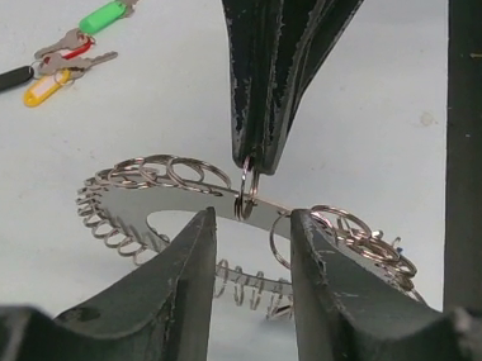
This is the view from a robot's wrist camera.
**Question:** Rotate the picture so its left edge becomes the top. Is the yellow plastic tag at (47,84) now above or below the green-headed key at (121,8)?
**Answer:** above

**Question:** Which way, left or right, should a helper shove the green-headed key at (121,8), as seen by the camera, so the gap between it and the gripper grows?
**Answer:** left

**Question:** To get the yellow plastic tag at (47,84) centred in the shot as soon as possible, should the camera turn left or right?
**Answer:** left

